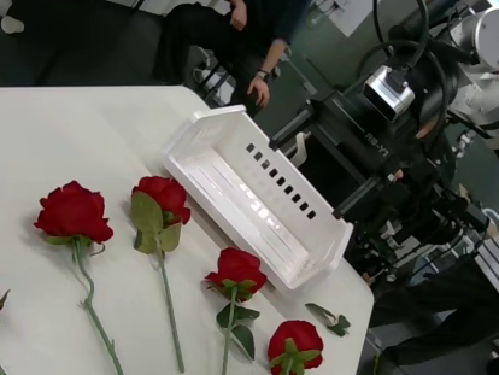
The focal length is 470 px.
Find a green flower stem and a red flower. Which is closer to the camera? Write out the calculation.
Green flower stem: at (234, 292), depth ≈ 71.1 cm
Red flower: at (71, 209), depth ≈ 55.1 cm
Compare the depths: 55.1 < 71.1
Answer: red flower
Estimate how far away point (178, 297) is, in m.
0.67
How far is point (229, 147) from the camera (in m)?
1.05
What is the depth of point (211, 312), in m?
0.70
